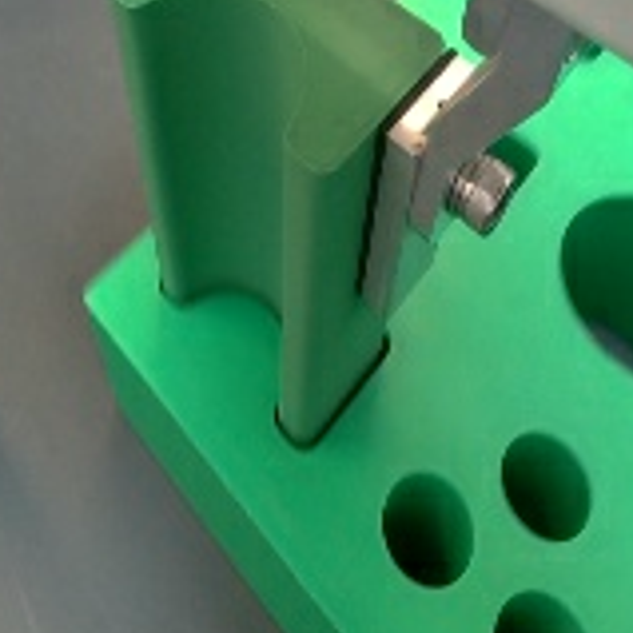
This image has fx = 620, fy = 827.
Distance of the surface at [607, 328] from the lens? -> Approximately 24.0 cm
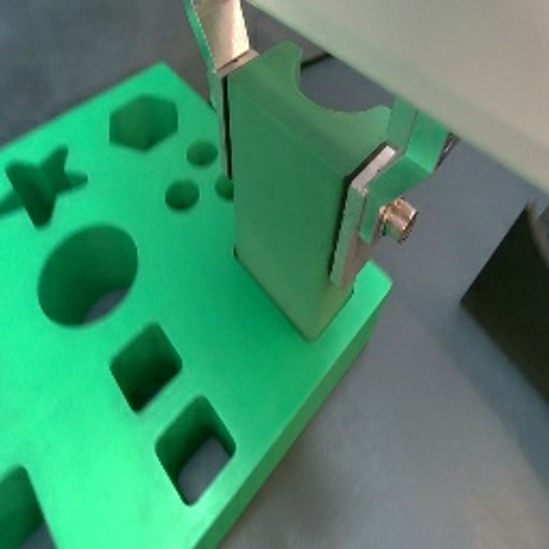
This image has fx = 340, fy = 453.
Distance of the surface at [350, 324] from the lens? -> Approximately 17.1 cm
